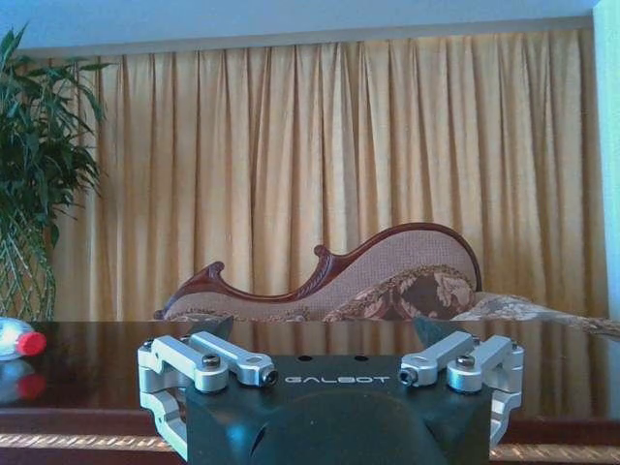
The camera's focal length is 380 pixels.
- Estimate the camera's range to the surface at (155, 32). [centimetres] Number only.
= 230.3
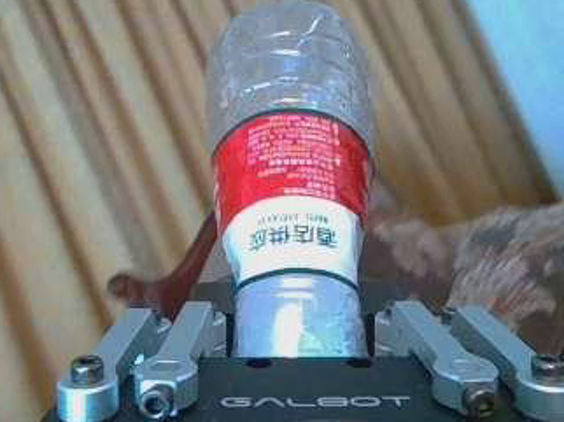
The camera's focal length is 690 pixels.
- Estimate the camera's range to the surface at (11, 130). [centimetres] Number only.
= 204.1
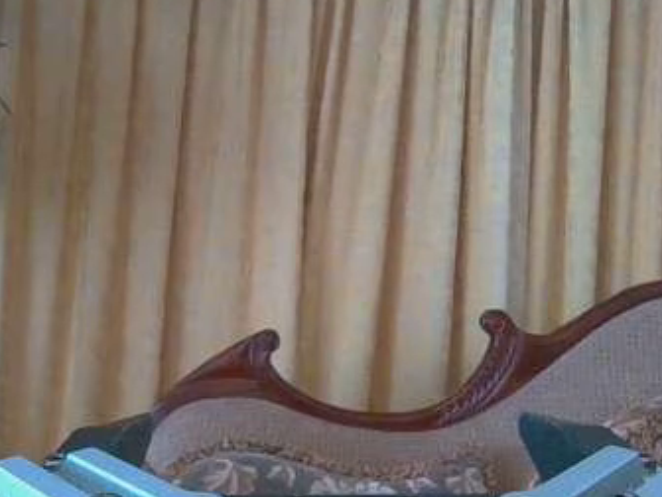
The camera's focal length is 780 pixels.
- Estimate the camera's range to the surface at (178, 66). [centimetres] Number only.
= 238.3
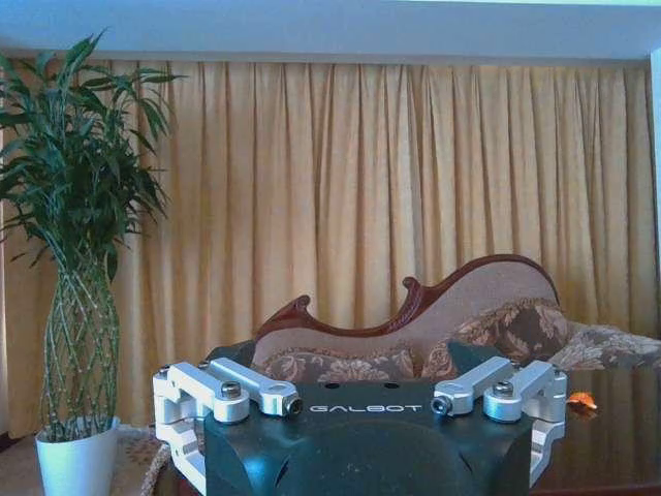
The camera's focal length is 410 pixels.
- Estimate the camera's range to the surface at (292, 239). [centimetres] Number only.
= 262.1
